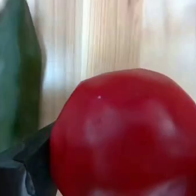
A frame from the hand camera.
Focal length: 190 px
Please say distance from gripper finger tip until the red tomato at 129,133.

Roughly 47 millimetres.

